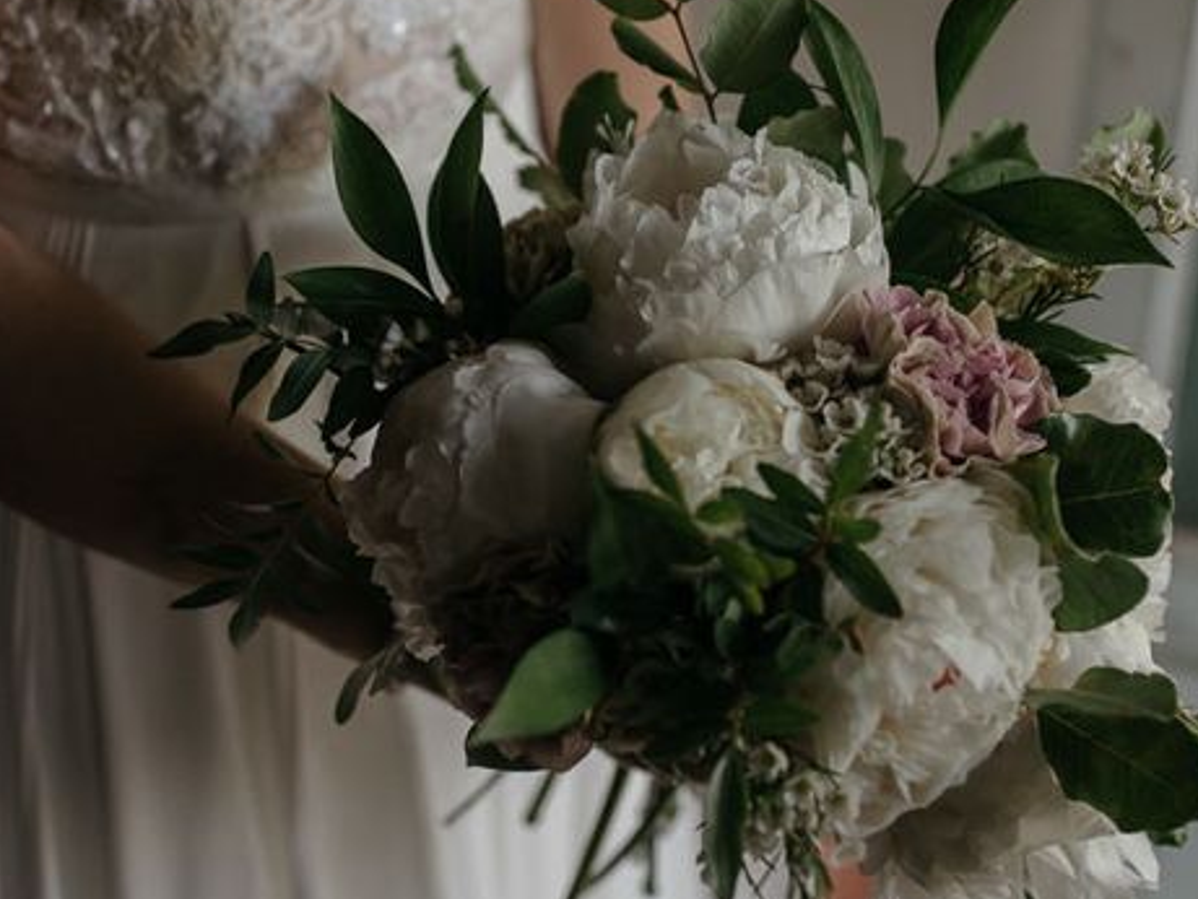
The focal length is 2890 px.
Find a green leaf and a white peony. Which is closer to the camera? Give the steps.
Green leaf: at (1061, 219), depth ≈ 99.4 cm
White peony: at (931, 648), depth ≈ 89.4 cm
Depths: 89.4 < 99.4
Closer to the camera: white peony
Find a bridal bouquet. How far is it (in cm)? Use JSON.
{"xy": [775, 461], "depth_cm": 91.2}
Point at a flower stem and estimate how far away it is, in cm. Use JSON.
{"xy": [586, 866], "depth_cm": 103.5}
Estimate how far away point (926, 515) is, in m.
0.909
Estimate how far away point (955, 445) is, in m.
0.928
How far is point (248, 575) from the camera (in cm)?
104.9
